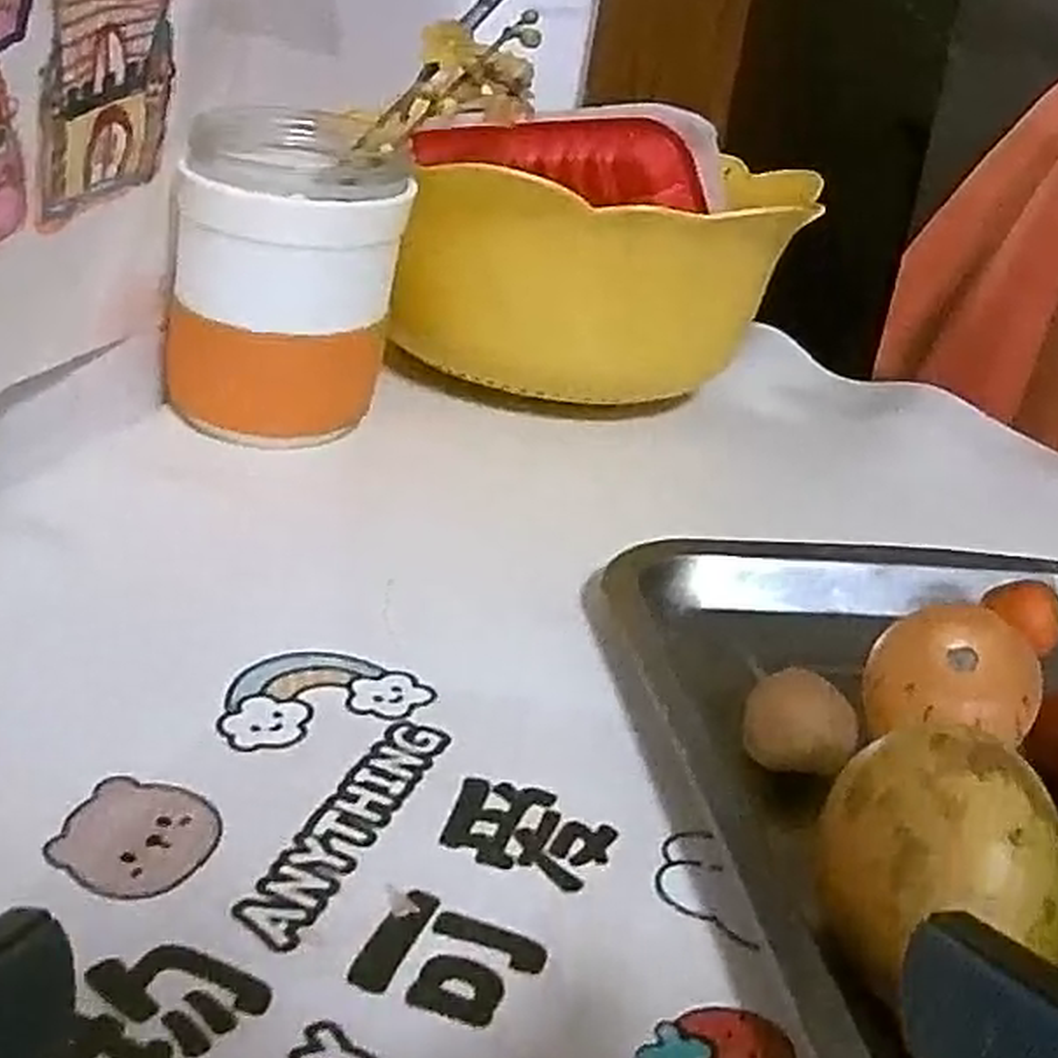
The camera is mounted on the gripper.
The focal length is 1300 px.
How broad is the white-and-orange jar? Roughly is fine.
My estimate is 8 cm.
I'm trying to figure out if the steel tray or the yellow bowl is closer to the camera. Which?
I'd say the steel tray.
I want to know how far the white-and-orange jar is from the camera. Roughly is fine.
The depth is 41 cm.
